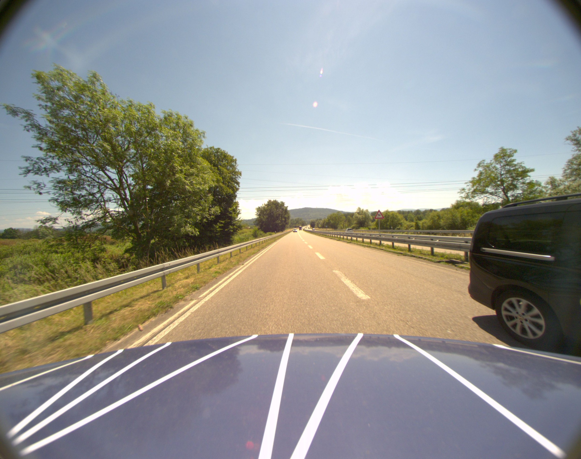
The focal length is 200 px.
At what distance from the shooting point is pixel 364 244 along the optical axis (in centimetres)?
1804

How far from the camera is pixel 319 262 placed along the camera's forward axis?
396 inches

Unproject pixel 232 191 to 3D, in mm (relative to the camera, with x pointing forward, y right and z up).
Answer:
(19204, -5597, 3738)

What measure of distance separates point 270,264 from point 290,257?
256cm

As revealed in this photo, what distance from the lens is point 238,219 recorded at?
68.3ft

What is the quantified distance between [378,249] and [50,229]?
18.5 metres

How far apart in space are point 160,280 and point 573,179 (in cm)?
3740

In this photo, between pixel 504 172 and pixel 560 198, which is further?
pixel 504 172

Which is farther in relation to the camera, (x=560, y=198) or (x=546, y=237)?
(x=560, y=198)

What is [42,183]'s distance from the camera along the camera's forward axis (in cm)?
880

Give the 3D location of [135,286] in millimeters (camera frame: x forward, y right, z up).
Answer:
(4393, -3366, -1173)

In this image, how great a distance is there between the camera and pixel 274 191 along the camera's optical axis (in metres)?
37.0

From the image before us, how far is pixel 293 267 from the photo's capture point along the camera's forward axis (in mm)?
8927

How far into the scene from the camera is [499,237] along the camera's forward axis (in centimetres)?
301

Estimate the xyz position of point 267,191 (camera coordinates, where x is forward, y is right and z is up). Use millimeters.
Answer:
(36758, -4361, 7298)

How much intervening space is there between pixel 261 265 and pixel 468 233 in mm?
7692

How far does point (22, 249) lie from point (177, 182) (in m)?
23.2

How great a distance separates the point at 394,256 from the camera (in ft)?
37.8

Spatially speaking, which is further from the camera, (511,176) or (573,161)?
(511,176)

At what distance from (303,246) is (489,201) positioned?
2885cm

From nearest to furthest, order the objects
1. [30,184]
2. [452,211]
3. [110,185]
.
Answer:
[30,184] → [110,185] → [452,211]

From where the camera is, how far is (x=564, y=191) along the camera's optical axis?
1932 cm

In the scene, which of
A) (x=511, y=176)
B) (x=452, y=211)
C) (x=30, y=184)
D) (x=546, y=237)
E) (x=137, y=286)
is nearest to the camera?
(x=546, y=237)
